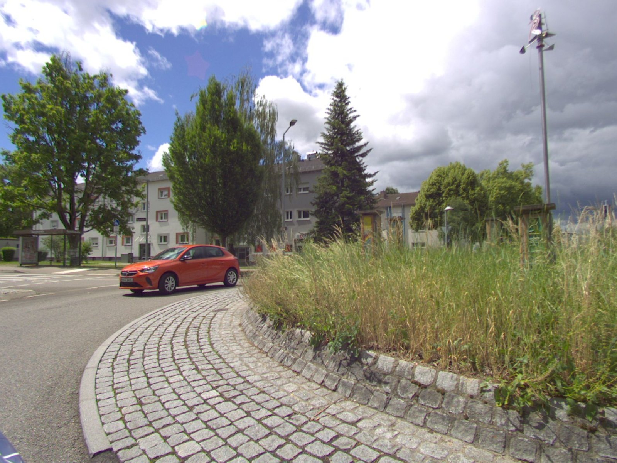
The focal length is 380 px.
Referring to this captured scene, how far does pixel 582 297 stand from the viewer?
3124mm

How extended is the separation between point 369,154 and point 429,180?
24.0 metres

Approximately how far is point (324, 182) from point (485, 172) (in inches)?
1842

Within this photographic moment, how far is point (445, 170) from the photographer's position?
54029 mm

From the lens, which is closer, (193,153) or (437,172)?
(193,153)

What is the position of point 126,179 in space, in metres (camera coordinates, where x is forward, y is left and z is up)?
(31.44, 15.35, 4.20)

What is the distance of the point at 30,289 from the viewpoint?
1427cm

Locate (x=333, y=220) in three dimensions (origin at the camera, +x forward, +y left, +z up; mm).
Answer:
(31739, -2038, 897)

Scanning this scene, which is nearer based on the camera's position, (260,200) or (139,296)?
(139,296)

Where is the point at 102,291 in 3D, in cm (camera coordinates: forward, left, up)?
(1292, 713, -203)

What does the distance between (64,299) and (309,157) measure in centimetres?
3785

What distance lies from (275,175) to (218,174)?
14.0 meters

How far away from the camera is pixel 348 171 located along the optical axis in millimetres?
33756

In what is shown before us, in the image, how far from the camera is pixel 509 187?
6344 centimetres

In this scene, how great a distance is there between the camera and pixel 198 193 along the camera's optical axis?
1889 centimetres

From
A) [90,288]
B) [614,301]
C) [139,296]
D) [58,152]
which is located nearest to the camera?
[614,301]

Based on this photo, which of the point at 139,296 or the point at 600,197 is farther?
the point at 139,296

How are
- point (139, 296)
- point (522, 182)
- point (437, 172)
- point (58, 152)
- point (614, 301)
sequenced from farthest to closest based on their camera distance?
point (522, 182), point (437, 172), point (58, 152), point (139, 296), point (614, 301)

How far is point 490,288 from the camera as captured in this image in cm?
363

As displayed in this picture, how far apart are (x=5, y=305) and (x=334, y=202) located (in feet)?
86.0

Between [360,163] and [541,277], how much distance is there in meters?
30.0

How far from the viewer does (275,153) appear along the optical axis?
32.1 m

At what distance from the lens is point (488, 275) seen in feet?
11.8
